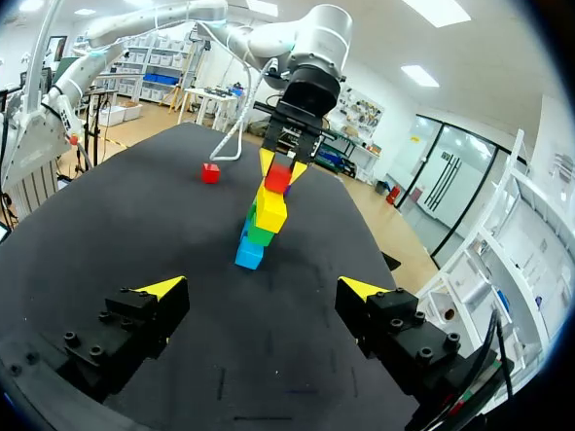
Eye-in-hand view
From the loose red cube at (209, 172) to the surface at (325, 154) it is 403 centimeters.
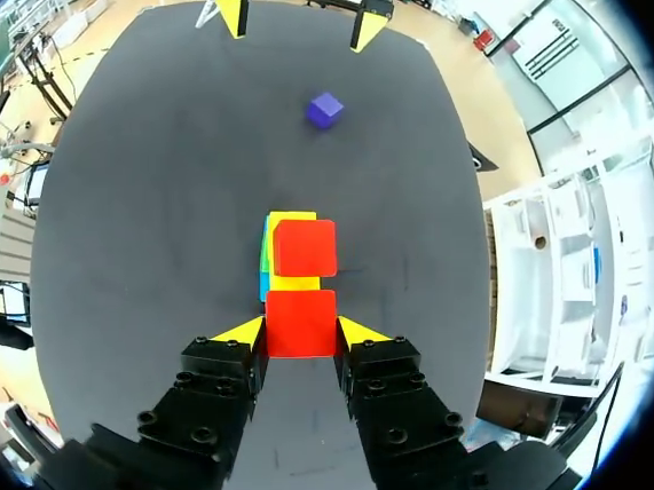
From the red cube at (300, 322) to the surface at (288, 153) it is 21 centimeters.
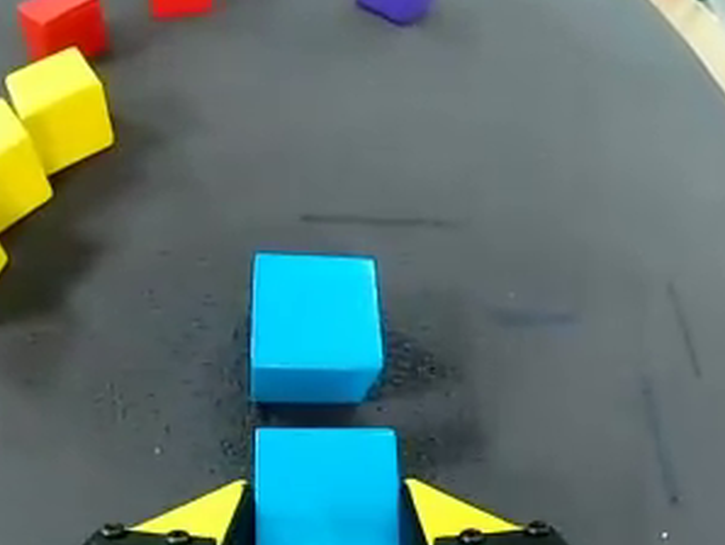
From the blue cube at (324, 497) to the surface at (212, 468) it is 4 centimeters.
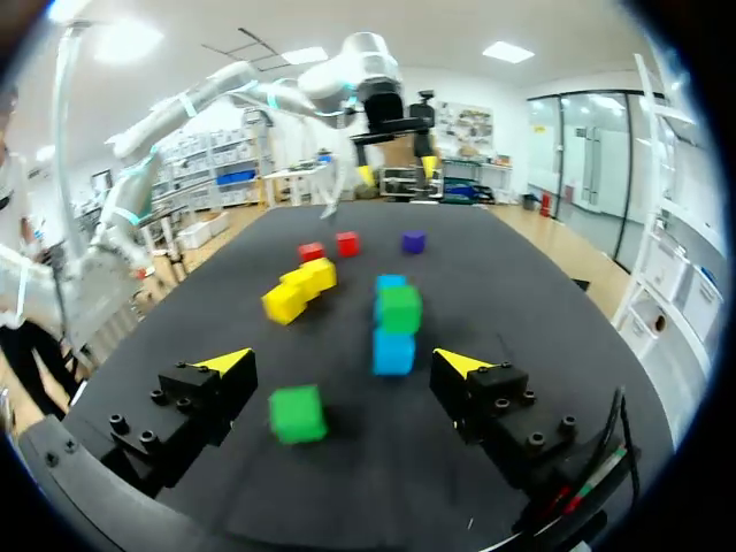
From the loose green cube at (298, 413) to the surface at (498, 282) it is 31 centimeters.
